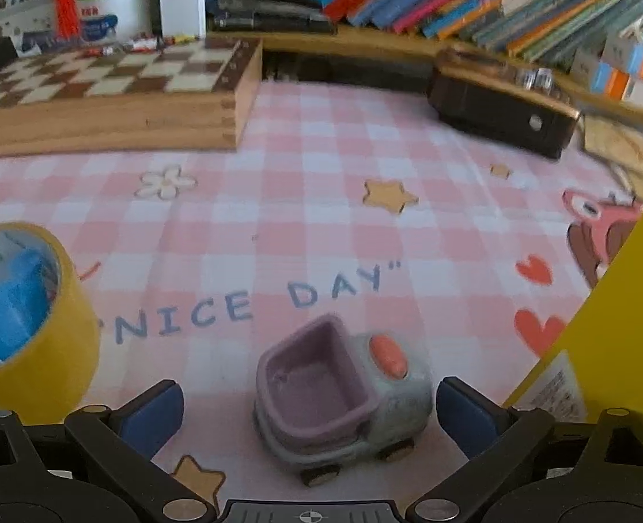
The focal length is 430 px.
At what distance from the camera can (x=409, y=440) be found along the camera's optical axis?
0.497ft

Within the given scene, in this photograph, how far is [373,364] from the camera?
0.401 ft

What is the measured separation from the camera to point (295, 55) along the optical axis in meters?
0.41

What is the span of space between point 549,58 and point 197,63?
42.1 centimetres

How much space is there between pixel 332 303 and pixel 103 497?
154 mm

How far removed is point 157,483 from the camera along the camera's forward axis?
0.06 metres

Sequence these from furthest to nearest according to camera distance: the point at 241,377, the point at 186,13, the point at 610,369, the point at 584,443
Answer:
the point at 186,13 → the point at 241,377 → the point at 610,369 → the point at 584,443

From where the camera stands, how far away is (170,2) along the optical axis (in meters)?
0.33

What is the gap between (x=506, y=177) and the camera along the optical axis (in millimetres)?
303

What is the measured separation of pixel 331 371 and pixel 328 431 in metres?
0.02

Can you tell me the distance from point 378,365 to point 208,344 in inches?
3.37

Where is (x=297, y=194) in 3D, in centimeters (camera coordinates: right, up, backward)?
(-1.4, 4.1, -25.9)

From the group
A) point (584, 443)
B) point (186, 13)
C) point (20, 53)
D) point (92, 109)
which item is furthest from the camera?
point (20, 53)

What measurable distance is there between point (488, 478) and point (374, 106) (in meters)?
0.35

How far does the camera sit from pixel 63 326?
136 mm

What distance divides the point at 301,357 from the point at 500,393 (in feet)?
0.33

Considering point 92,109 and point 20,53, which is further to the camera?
point 20,53

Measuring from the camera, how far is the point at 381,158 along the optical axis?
0.981 ft

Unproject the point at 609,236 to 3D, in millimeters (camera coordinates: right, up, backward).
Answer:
(213, 21, -268)

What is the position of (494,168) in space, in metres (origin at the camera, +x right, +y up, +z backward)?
(0.135, 0.074, -0.312)

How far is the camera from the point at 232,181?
26.4cm

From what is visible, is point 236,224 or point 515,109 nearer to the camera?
point 236,224

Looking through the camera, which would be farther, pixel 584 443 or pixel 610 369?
pixel 610 369
